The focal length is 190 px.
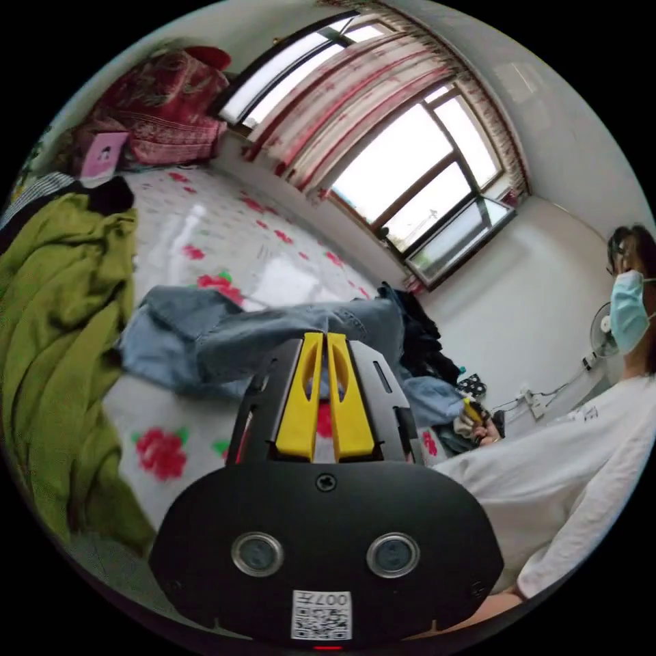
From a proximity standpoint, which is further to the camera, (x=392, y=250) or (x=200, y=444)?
(x=392, y=250)

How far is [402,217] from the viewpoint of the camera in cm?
212.6

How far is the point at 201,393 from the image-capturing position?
311mm

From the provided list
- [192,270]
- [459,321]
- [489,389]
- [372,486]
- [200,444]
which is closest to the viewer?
[372,486]

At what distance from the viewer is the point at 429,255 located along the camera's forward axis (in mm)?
2386

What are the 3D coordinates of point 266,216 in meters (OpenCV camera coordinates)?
(-0.469, -0.881, 1.259)

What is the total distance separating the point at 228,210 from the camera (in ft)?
2.959

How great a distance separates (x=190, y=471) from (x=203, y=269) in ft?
1.812

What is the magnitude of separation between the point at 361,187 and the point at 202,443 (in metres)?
2.478

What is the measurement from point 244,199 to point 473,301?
8.526ft

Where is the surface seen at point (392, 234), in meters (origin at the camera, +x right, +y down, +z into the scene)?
(0.838, -1.303, 2.271)

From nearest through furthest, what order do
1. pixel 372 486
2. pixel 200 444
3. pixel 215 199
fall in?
1. pixel 372 486
2. pixel 200 444
3. pixel 215 199

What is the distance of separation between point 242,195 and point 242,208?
12.74 inches

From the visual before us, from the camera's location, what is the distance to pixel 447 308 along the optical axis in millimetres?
2178

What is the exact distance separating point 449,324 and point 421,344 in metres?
1.577

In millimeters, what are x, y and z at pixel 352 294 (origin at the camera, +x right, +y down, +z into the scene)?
(165, -270, 1343)

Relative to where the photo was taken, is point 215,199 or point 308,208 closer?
point 215,199

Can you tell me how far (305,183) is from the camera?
4.772 ft

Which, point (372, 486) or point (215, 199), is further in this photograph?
point (215, 199)

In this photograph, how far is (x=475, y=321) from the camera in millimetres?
1868

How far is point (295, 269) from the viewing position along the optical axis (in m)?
0.982

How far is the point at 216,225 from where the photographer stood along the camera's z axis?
0.727m
